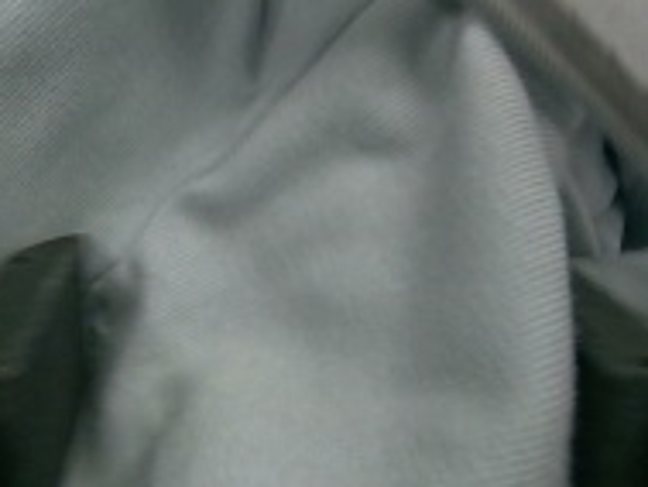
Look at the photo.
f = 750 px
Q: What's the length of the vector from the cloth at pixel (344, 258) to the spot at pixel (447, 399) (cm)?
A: 2.0 cm
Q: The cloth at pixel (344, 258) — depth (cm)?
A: 8.7 cm
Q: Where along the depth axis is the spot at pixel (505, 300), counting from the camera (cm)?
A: 7.7 cm
